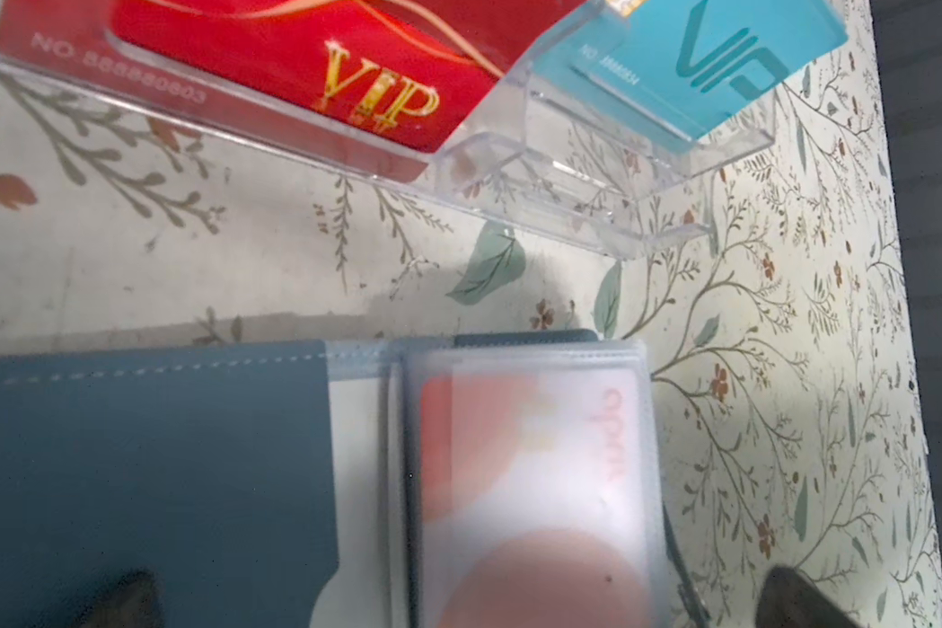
**Would the centre of the photo get closer to the blue-grey card holder seen at (157, 462) if the blue-grey card holder seen at (157, 462) were nudged slightly rightward? Return JSON.**
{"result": "yes"}

**Is the part of the blue-grey card holder seen at (157, 462) lost if only the right half of the frame is kept? Return JSON.**
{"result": "yes"}

